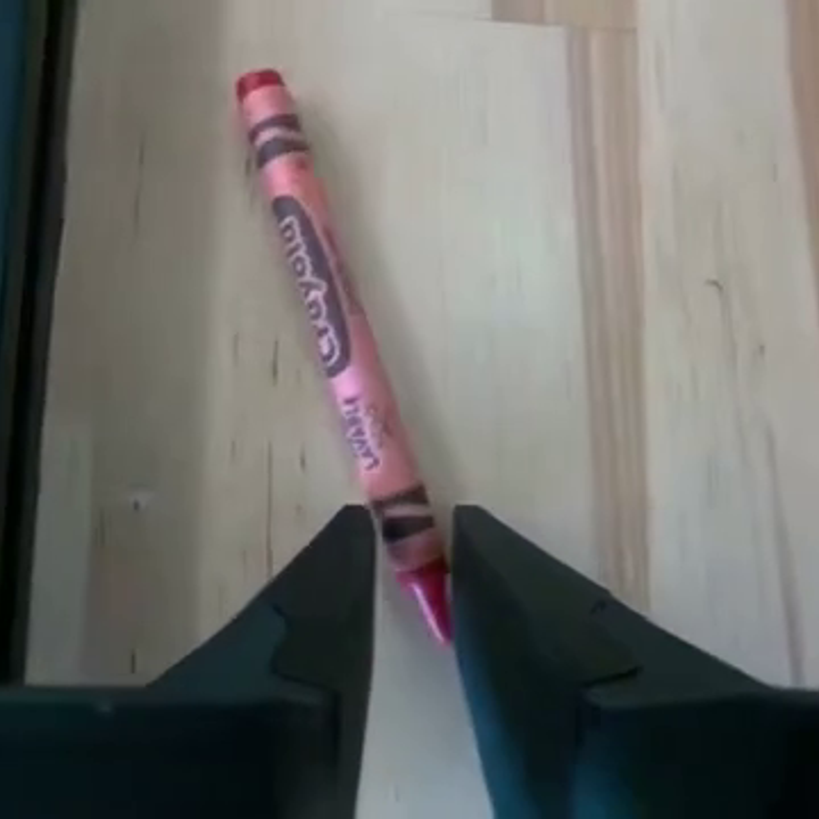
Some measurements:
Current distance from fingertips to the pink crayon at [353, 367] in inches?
about 1.1 inches

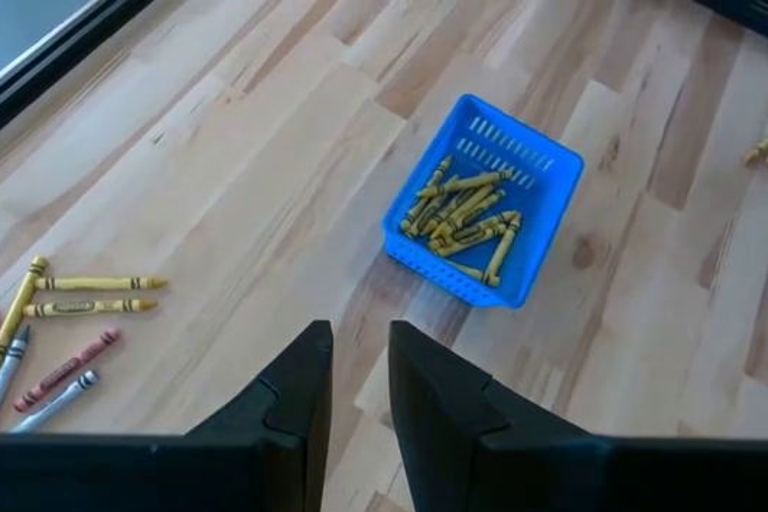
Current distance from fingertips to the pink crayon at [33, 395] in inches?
about 11.7 inches

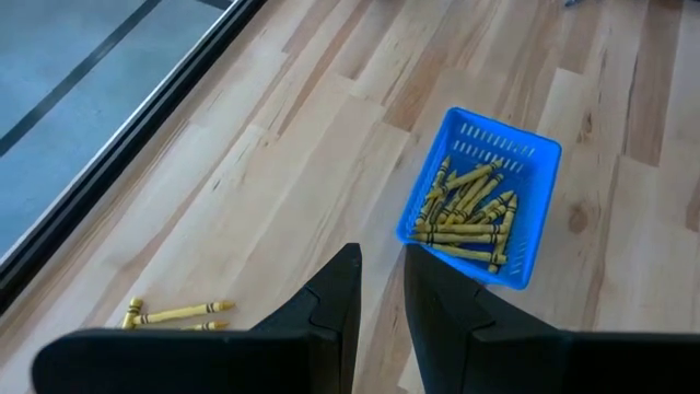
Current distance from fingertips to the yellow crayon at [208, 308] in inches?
about 10.8 inches

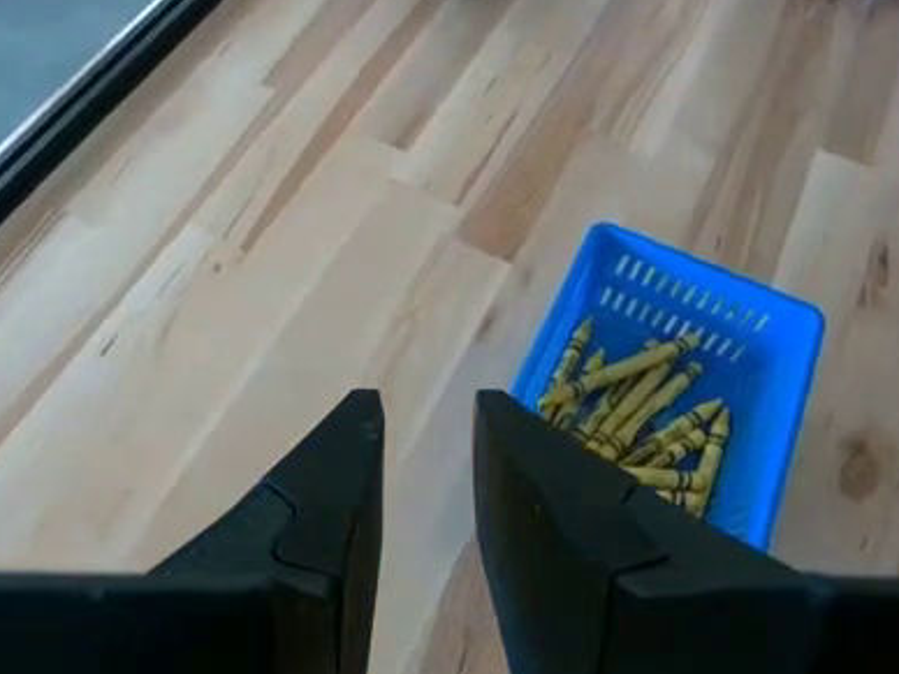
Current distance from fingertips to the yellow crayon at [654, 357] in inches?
about 12.0 inches

